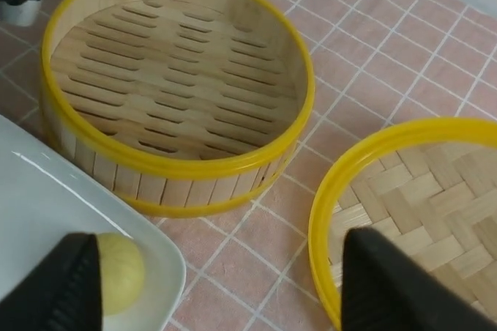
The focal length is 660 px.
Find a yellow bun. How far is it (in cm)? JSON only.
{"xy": [122, 259], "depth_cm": 43.9}
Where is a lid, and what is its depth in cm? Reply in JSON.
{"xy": [480, 199], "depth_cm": 52.4}
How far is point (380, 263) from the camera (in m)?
0.10
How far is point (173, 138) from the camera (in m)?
0.53
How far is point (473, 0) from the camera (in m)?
0.73
